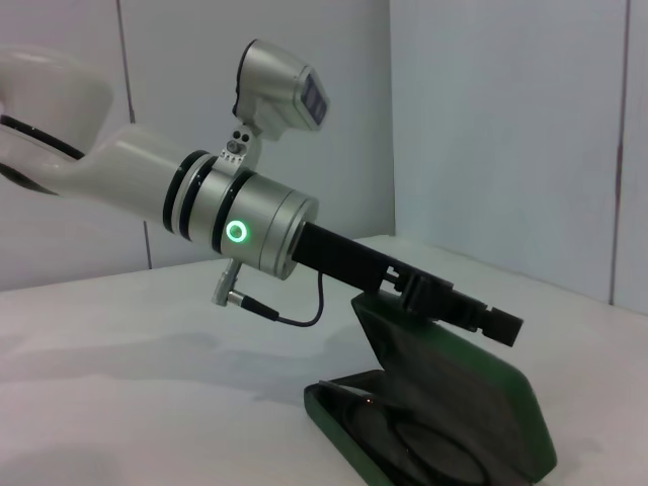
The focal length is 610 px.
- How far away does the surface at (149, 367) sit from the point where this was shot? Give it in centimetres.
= 55.6
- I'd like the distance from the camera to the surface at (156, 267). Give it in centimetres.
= 86.6
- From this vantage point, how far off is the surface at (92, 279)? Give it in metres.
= 0.815
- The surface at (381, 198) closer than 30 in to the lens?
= no
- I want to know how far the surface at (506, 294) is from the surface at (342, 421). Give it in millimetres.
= 350
